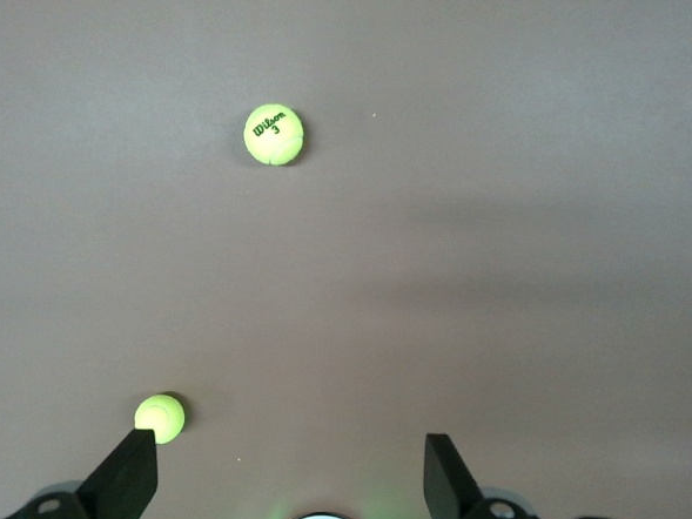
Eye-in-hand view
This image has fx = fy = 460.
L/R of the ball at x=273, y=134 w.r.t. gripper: left
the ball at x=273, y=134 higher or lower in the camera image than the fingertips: higher
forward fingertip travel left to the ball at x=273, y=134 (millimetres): 368
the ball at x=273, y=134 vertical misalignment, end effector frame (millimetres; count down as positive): -203
